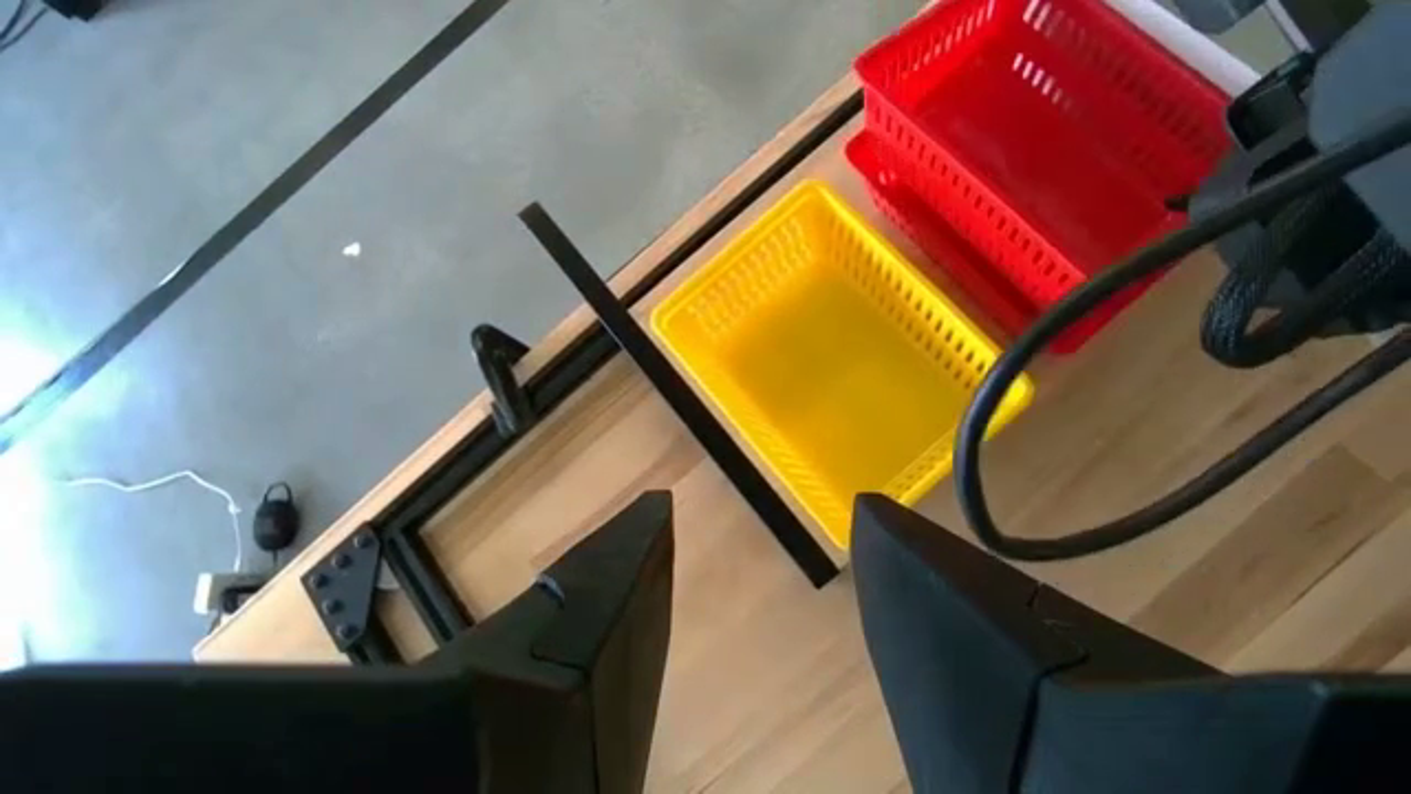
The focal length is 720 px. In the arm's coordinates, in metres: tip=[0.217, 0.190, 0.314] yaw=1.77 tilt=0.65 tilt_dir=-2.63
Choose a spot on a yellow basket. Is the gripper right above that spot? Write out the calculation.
Yellow basket: at (827, 362)
Going straight down, the gripper lands at: (858, 579)
Offset right in the picture ≈ -0.008 m
Offset up in the picture ≈ 0.118 m
Picture right, in the arm's axes = (cos(yaw), sin(yaw)) = (cos(1.77), sin(1.77)) = (-0.198, 0.980)
Picture up, in the arm's axes = (-sin(yaw), cos(yaw)) = (-0.980, -0.198)
Move = offset right × picture right + offset up × picture up = -0.008 × (-0.198, 0.980) + 0.118 × (-0.980, -0.198) = (-0.114, -0.031) m
Target = tip + move = (0.217, 0.190) + (-0.114, -0.031) = (0.103, 0.159) m
Length of the move = √((-0.114)² + (-0.031)²) = 0.118 m
Lined up (within 0.02 m)? 0.118 ≥ 0.02, so no
